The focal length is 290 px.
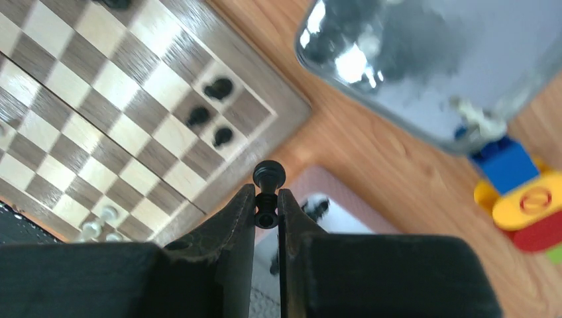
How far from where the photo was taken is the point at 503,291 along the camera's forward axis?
0.321 m

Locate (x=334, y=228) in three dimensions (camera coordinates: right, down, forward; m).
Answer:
(0.059, 0.076, 0.300)

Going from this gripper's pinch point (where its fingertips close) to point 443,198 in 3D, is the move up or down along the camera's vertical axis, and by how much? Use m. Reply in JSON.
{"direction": "down", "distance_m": 0.022}

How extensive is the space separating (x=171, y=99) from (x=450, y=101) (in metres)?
0.233

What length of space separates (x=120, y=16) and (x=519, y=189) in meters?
0.344

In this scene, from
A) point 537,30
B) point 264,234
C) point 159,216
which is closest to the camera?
point 537,30

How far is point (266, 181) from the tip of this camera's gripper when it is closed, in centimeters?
0.7

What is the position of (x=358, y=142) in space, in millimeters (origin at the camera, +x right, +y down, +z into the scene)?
(74, -13, 261)

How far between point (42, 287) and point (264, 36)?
0.752 feet

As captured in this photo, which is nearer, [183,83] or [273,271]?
[183,83]

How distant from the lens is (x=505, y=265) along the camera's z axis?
0.306 m

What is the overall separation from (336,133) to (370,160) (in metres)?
0.043

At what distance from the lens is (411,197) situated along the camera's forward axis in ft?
0.921

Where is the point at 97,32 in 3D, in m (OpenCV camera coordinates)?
(-0.137, -0.095, 0.215)

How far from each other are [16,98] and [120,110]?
92 mm

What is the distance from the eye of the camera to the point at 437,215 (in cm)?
28.7

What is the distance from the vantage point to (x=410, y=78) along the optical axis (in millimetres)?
232

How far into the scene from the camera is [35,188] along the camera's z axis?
282mm

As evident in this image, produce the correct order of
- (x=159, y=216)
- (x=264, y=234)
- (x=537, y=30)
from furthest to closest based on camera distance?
(x=264, y=234) > (x=159, y=216) > (x=537, y=30)

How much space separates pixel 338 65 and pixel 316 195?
0.107 meters

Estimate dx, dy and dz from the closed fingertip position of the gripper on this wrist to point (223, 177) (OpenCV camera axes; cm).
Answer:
(-4.4, 0.0, 10.9)

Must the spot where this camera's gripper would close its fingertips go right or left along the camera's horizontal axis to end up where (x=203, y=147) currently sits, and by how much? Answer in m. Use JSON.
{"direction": "left", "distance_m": 0.059}

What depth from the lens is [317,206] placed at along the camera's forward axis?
11.28 inches

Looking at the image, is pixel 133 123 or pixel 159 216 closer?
pixel 133 123

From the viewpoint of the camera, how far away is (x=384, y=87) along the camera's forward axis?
0.777 ft

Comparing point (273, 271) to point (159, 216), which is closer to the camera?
point (159, 216)

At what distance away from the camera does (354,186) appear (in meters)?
0.281
